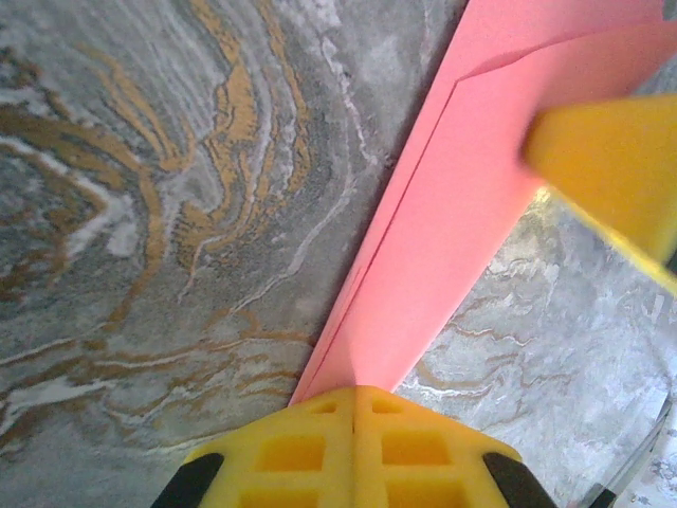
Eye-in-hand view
How far off is the spot at pixel (302,214) from the spot at pixel (434,166), in metres?
Answer: approximately 0.032 metres
Find the depth of the spot at pixel (43,264). I need it in metres.
Answer: approximately 0.048 metres
Check whether the spot at pixel (586,384) lies at a greater depth than the spot at pixel (434,166).
Answer: yes
Give the depth of the spot at pixel (315,381) relative to the camera. I need it in metres.
Answer: approximately 0.083 metres
If I'm looking through this camera, how far away is the spot at pixel (591,458), in metres?
Answer: approximately 0.306 metres
How far away from the viewer does the spot at pixel (302,214) sit, in metres?
Answer: approximately 0.069 metres
What's the distance from my viewpoint to the spot at pixel (510,354), in metres?
Answer: approximately 0.143 metres
